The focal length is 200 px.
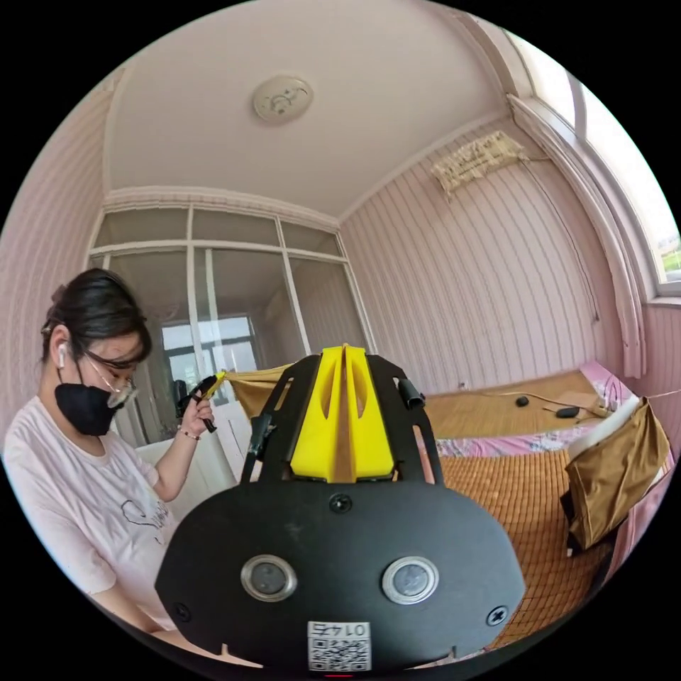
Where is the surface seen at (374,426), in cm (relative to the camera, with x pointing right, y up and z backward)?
(1.2, -3.0, -7.0)

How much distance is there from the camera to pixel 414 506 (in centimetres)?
4.0

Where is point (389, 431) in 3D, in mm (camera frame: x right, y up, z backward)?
(18, -32, -68)

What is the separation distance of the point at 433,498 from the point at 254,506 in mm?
49

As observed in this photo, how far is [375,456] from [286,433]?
33 mm

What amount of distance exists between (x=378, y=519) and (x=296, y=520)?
0.069ft

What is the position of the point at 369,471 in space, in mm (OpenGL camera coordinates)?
(9, -41, -56)

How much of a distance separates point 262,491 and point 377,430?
4.4 cm

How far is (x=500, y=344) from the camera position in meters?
1.423

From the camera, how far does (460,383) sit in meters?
1.751

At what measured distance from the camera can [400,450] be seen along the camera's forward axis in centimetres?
6.2

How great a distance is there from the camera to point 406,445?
0.206 ft

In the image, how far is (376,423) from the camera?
0.071m

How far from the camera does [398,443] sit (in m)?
0.064

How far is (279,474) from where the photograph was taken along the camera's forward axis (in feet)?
0.178

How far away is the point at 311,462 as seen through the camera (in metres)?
0.059
